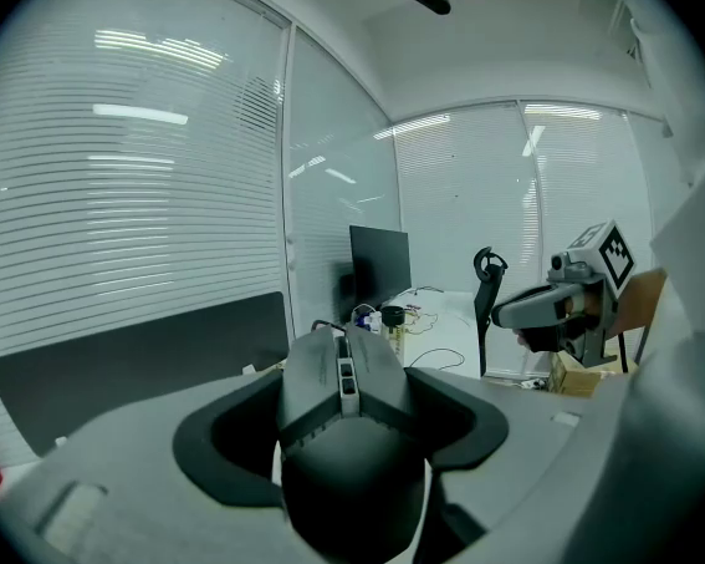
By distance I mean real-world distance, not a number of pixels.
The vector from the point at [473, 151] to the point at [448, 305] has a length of 133.1 centimetres.
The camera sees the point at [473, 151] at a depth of 124.8 centimetres.
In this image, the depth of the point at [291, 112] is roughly 58.9 centimetres.
